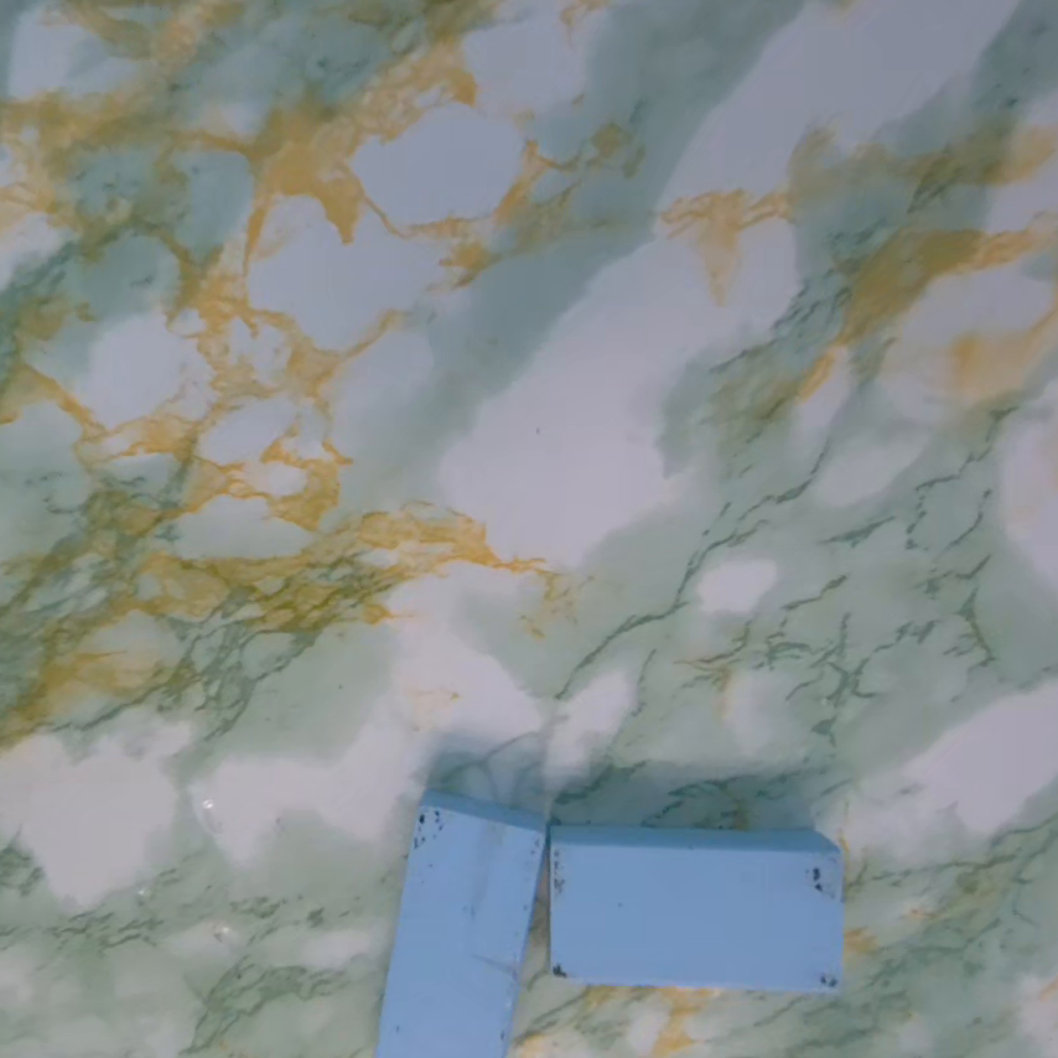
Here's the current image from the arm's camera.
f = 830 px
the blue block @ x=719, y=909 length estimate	60mm.
